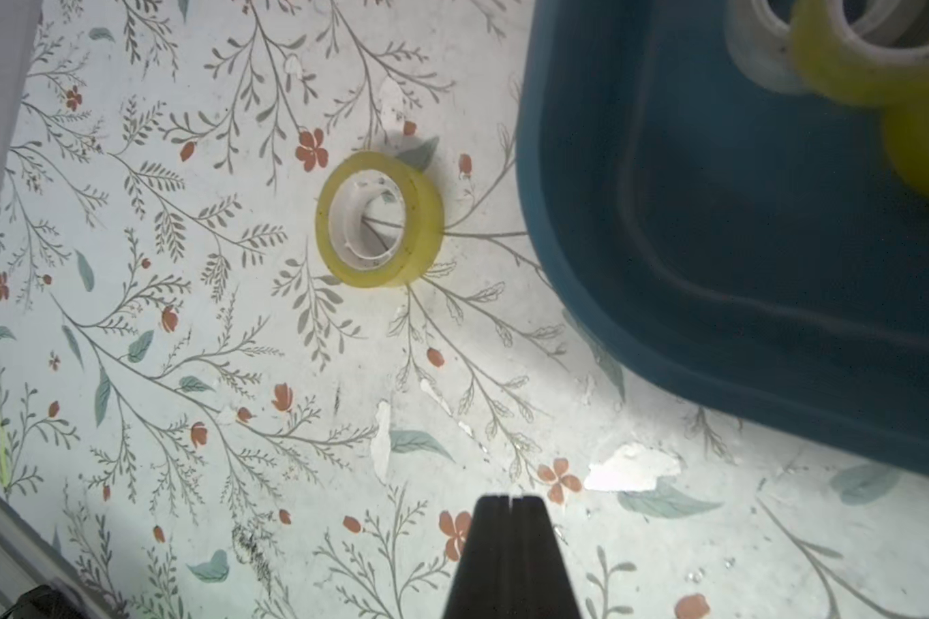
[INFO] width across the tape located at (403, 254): 5.1 centimetres
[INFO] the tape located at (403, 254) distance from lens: 16.8 centimetres
